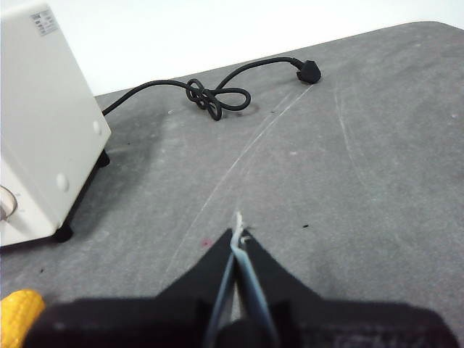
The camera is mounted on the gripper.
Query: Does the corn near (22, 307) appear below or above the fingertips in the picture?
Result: below
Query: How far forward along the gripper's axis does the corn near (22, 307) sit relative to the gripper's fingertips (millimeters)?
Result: 75
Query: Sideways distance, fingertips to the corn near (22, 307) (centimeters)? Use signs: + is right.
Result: -16
